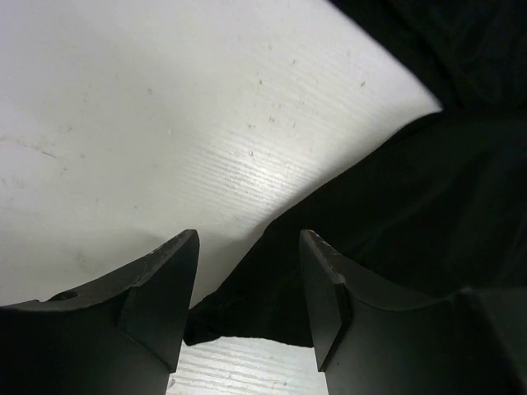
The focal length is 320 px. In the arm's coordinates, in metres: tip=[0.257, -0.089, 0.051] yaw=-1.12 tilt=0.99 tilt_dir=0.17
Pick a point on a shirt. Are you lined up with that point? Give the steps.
Shirt: at (412, 206)
Spot straight below the gripper: (220, 233)
Error right in the image ≈ 0.136 m
Error up in the image ≈ 0.017 m
Image right, in the arm's axes = (cos(yaw), sin(yaw)) = (cos(-1.12), sin(-1.12)) = (0.436, -0.900)
Image up, in the arm's axes = (-sin(yaw), cos(yaw)) = (0.900, 0.436)
Move = error right · image right + error up · image up = 0.136 · (0.436, -0.900) + 0.017 · (0.900, 0.436) = (0.075, -0.115) m
Goal = tip + move = (0.257, -0.089) + (0.075, -0.115) = (0.332, -0.204) m
Length of the move = √(0.075² + (-0.115)²) = 0.137 m
Lined up (within 0.02 m)? 0.137 ≥ 0.02, so no
